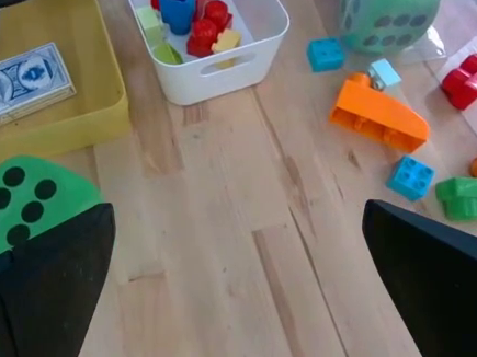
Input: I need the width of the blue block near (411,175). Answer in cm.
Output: 3.5 centimetres.
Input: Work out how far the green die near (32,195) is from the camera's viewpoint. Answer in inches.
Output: 10.7 inches.
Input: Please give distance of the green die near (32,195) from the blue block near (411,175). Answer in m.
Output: 0.340 metres.
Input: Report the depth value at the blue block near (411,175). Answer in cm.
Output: 34.6 centimetres.
